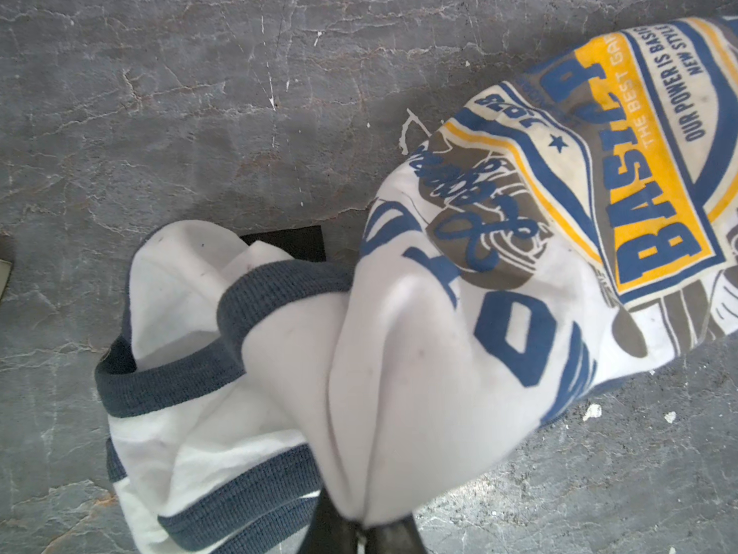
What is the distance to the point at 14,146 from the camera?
0.525 feet

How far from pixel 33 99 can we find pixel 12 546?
0.651ft

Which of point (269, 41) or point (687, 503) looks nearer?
point (269, 41)

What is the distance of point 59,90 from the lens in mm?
164

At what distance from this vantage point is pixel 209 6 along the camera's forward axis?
17.5 centimetres

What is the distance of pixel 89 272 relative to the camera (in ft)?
0.535

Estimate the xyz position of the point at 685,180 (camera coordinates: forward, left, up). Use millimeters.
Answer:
(164, -154, 44)

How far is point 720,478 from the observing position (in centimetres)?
21.1

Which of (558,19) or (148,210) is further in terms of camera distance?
(558,19)

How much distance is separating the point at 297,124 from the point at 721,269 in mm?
220

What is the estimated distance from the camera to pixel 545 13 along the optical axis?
8.03 inches

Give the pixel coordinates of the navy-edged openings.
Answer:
(248, 316)

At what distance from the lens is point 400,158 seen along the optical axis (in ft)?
0.615

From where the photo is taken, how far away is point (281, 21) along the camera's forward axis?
0.181 metres

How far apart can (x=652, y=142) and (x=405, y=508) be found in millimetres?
197

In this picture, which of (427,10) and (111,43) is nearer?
(111,43)

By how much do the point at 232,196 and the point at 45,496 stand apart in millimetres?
158

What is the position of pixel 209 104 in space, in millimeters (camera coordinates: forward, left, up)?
(174, 85, 86)
